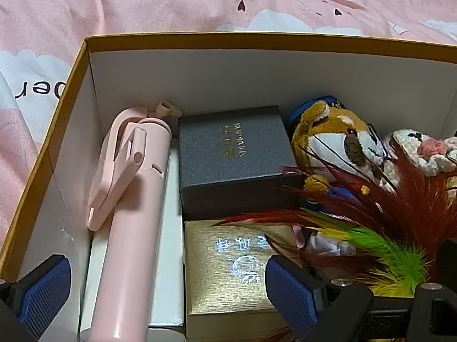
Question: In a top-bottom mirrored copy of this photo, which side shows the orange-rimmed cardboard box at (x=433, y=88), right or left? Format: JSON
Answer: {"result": "right"}

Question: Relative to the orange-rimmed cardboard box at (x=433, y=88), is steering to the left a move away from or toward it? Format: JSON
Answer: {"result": "away from"}

